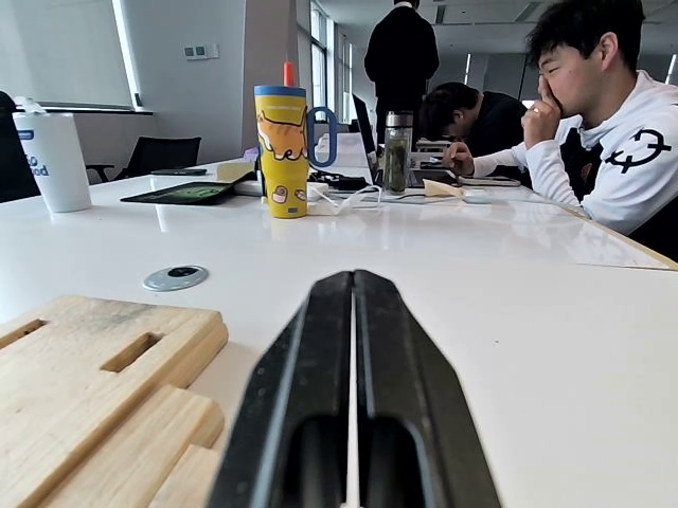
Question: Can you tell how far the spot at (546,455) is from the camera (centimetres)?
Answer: 15.5

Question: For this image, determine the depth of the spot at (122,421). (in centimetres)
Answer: 14.3

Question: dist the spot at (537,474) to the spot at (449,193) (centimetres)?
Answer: 66.4

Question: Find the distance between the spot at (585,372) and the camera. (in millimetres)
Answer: 208

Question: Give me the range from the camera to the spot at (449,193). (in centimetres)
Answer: 73.4

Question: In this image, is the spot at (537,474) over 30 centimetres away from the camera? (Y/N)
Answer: N.

